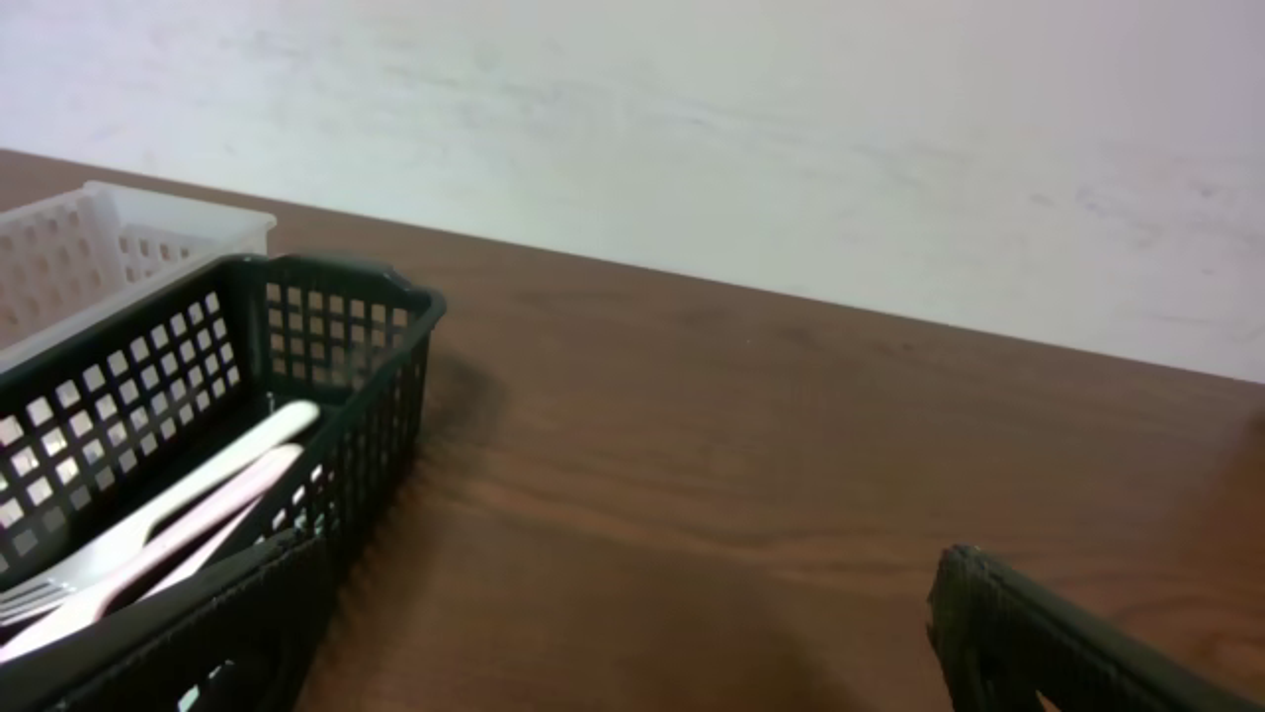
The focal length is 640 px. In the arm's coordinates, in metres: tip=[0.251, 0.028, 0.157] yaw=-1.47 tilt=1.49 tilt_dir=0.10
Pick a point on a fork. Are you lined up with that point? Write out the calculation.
Fork: pixel (32, 596)
Where the gripper would land, going straight down: below the picture
Error right in the picture ~ -0.217 m
Error up in the picture ~ 0.100 m
Picture right, in the arm's axes = (cos(yaw), sin(yaw)) = (cos(-1.47), sin(-1.47)) = (0.101, -0.995)
Picture up, in the arm's axes = (-sin(yaw), cos(yaw)) = (0.995, 0.101)
Move = error right * picture right + error up * picture up = -0.217 * (0.101, -0.995) + 0.100 * (0.995, 0.101) = (0.078, 0.226) m
Goal = tip + move = (0.251, 0.028) + (0.078, 0.226) = (0.329, 0.254) m
Length of the move = sqrt(0.078**2 + 0.226**2) = 0.239 m
Lined up (within 0.02 m)? 0.239 >= 0.02, so no
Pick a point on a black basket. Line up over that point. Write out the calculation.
Black basket: pixel (269, 333)
Where the gripper would land, going straight down: below the picture
Error right in the picture ~ -0.193 m
Error up in the picture ~ 0.249 m
Picture right, in the arm's axes = (cos(yaw), sin(yaw)) = (cos(-1.47), sin(-1.47)) = (0.101, -0.995)
Picture up, in the arm's axes = (-sin(yaw), cos(yaw)) = (0.995, 0.101)
Move = error right * picture right + error up * picture up = -0.193 * (0.101, -0.995) + 0.249 * (0.995, 0.101) = (0.228, 0.217) m
Goal = tip + move = (0.251, 0.028) + (0.228, 0.217) = (0.479, 0.245) m
Length of the move = sqrt(0.228**2 + 0.217**2) = 0.315 m
Already lined up (within 0.02 m)? 0.315 >= 0.02, so no
